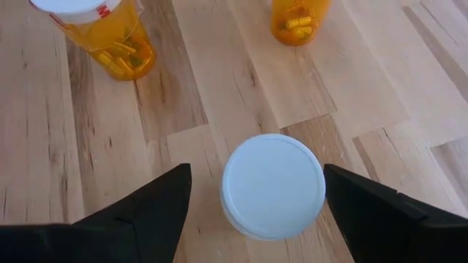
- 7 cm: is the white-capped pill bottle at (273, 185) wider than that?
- no
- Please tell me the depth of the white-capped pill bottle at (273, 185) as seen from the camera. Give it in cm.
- I'd say 7.9 cm.
